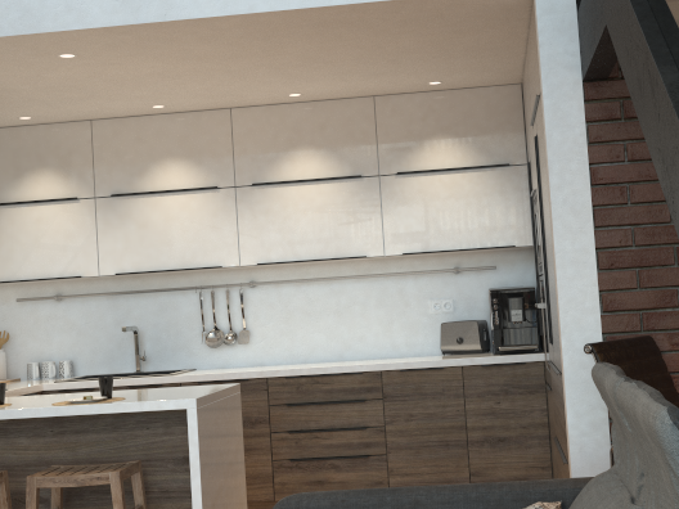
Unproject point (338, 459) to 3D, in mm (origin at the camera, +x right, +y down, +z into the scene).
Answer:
(-2, 1140, 6364)

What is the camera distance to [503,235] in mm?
6548

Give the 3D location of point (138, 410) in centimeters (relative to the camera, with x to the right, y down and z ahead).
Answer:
(-81, 63, 466)

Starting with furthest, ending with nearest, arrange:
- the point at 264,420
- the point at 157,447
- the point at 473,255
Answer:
the point at 473,255
the point at 264,420
the point at 157,447

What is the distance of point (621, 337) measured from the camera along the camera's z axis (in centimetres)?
441

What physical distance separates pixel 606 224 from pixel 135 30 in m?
2.11

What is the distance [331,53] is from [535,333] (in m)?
2.01

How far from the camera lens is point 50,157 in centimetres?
693

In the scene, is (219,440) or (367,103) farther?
(367,103)

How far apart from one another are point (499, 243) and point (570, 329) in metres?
2.14

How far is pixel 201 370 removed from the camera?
270 inches

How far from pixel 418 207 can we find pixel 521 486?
11.7 ft

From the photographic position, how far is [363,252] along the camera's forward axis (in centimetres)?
665

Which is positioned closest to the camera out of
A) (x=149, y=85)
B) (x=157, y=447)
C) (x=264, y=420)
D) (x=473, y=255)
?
(x=157, y=447)

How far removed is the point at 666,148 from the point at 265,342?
4.74 metres

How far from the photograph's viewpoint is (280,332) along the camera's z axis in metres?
7.03

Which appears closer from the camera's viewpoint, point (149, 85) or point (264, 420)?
point (149, 85)

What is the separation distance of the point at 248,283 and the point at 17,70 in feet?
6.99

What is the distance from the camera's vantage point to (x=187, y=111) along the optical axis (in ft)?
22.4

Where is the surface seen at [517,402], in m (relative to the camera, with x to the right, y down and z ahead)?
(0.98, 0.81, 6.24)

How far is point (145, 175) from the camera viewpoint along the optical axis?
685 cm

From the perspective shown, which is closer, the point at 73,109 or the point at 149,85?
the point at 149,85

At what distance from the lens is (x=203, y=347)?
709cm
